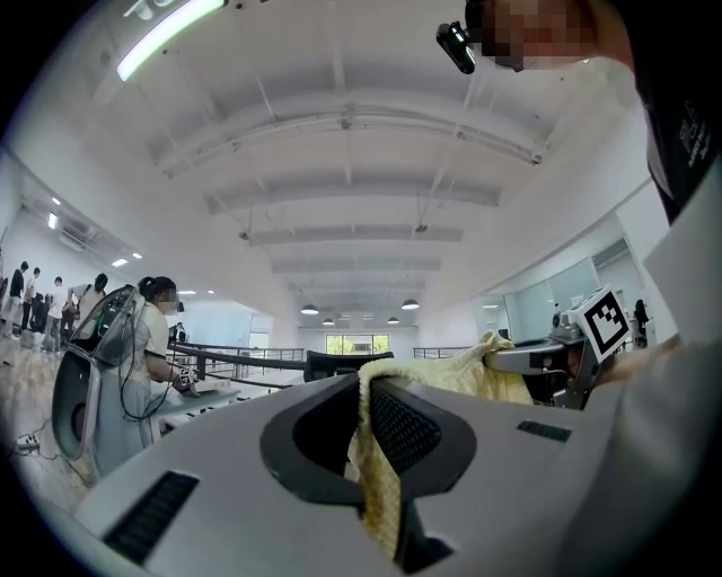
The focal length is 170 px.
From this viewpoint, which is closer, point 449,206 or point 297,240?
point 449,206

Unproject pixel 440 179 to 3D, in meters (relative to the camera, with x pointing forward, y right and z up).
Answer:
(2.381, 1.326, 1.826)

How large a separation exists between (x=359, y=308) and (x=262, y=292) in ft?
13.973

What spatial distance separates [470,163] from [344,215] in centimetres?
261.5

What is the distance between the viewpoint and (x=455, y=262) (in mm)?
4603

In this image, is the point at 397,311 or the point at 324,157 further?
the point at 397,311

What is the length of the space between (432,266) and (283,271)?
16.296 feet

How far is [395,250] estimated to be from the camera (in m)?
4.804

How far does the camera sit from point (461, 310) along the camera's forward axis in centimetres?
467.2

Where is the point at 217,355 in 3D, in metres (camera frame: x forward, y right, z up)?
(1.339, -1.431, -0.663)

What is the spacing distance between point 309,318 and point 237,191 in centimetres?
595.4

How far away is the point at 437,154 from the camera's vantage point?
208.7 cm

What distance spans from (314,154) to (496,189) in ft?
11.023

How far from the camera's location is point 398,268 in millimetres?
5395

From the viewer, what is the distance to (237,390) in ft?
3.620

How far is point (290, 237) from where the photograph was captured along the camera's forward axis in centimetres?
406.8

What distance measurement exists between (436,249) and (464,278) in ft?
3.863

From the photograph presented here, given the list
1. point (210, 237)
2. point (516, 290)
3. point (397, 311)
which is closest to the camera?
point (210, 237)

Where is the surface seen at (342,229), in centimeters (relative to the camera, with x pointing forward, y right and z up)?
(401.2, -44.3, 147.7)

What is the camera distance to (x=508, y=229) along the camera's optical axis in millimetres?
2521

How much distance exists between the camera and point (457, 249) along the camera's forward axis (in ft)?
14.482

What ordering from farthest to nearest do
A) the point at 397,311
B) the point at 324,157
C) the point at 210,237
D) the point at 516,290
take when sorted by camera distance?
the point at 397,311 → the point at 516,290 → the point at 210,237 → the point at 324,157

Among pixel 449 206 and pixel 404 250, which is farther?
pixel 404 250
